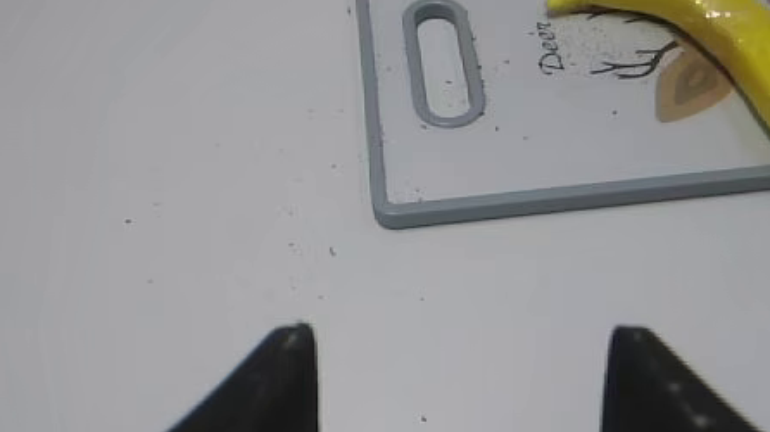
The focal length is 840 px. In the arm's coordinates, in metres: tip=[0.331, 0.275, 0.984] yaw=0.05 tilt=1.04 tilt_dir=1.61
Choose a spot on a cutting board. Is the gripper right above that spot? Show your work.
Cutting board: at (511, 111)
Spot straight below the gripper: below the picture
Gap right in the picture ≈ 0.036 m
Gap up in the picture ≈ 0.268 m
Picture right, in the arm's axes = (cos(yaw), sin(yaw)) = (cos(0.05), sin(0.05)) = (0.999, 0.050)
Picture up, in the arm's axes = (-sin(yaw), cos(yaw)) = (-0.050, 0.999)
Move = gap right × picture right + gap up × picture up = 0.036 × (0.999, 0.050) + 0.268 × (-0.050, 0.999) = (0.023, 0.270) m
Target = tip + move = (0.331, 0.275) + (0.023, 0.270) = (0.354, 0.545) m
Distance to move = √(0.023² + 0.270²) = 0.271 m
Lined up (within 0.02 m)? 0.271 ≥ 0.02, so no
